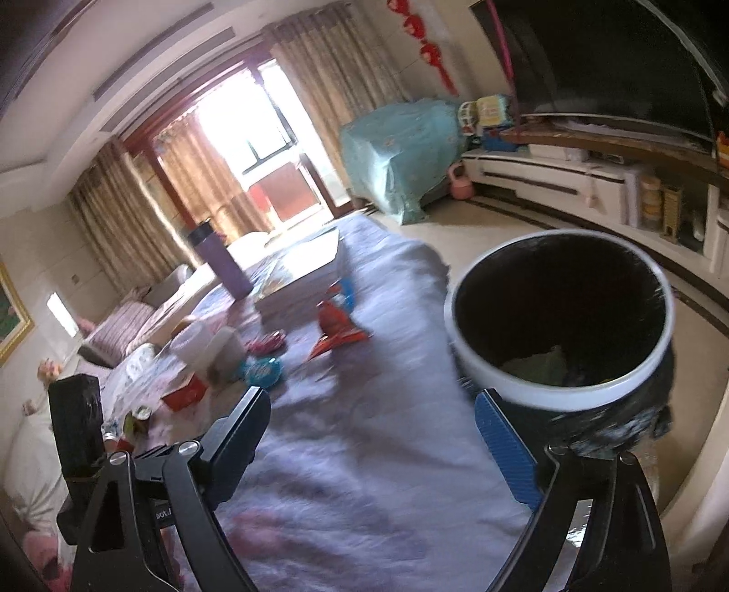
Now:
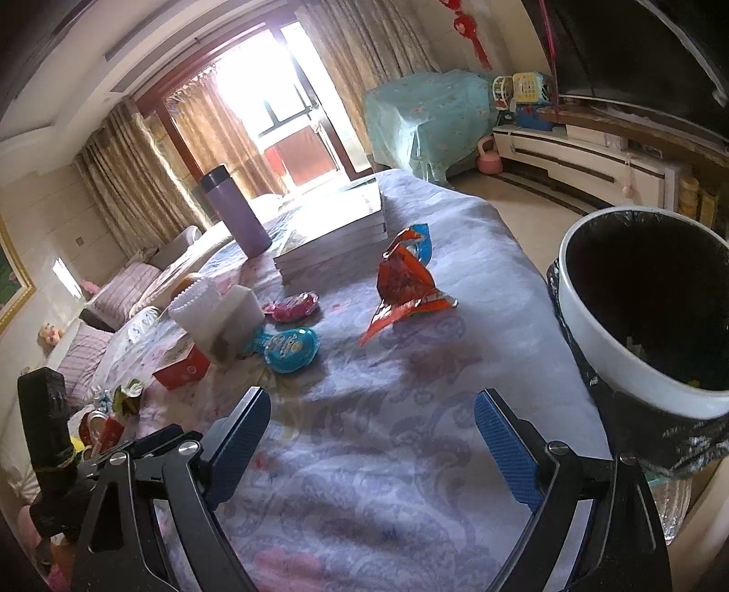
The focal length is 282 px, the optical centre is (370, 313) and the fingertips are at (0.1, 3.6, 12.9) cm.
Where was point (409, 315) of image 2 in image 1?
[340, 344]
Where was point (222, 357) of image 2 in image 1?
[215, 382]
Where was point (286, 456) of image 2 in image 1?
[261, 445]
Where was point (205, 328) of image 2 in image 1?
[202, 360]
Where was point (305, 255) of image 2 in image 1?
[278, 299]
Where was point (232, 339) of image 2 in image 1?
[222, 368]
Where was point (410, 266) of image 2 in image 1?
[335, 312]
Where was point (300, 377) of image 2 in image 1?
[271, 392]
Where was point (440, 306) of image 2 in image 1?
[360, 337]
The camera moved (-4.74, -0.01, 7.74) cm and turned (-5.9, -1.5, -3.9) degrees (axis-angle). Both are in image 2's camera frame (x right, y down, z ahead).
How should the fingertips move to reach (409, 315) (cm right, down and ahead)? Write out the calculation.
Same point in image 1: (340, 344)
Lens distortion: small
Corrected for the turn = (340, 344) rotated by (5.9, 1.5, 3.9) degrees = (347, 313)
Shift in x = 347 - 409 = -62 px
Pixels from centre = 347 - 370 = -23 px
Depth = (focal length * move right - pixels from centre * move ahead) / shift = (282 * (-4.74) - (-23) * 7.74) / (-62) = (-1336.68 - (-178.02)) / (-62) = -1158.66 / (-62) = 18.7 cm
Right of the camera = (x - centre x) * depth / focal length = (409 - 370) * 18.7 / 282 = 2.6 cm
Down from the camera = (y - centre y) * depth / focal length = (315 - 313) * 18.7 / 282 = 0.1 cm
From the fingertips = (right, down, depth) - fingertips = (2.6, 0.1, 18.7) - (0.1, 3.6, 12.9) = (2.5, -3.5, 5.8) cm
Would the fingertips close on that exact spot? no
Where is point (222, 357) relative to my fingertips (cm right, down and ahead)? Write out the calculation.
Same point in image 1: (215, 382)
Lens distortion: too large to triangulate
Depth ≈ 25.2 cm
Right of the camera ≈ -14.8 cm
Down from the camera ≈ 4.4 cm
From the fingertips = (right, down, depth) - fingertips = (-14.8, 4.4, 25.2) - (0.1, 3.6, 12.9) = (-14.9, 0.8, 12.3) cm
Would the fingertips close on that exact spot? no
